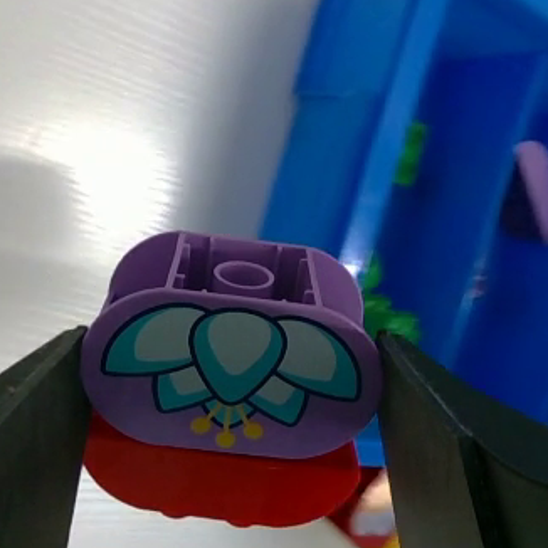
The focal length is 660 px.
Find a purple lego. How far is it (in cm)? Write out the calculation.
Position in the image: (229, 345)
Edge pixels: (90, 328), (378, 362)
Size in the image = √((378 - 90)² + (362 - 328)²) = 290 px
Actual size ≈ 5.8 cm
Distance from the camera = focal length · actual size / size in the image = 660 · 5.8 / 290 = 13.2 cm
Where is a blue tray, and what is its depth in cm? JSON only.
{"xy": [453, 42], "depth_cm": 31.3}
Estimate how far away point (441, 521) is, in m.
0.093
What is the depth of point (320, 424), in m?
0.137
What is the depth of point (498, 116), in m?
0.303
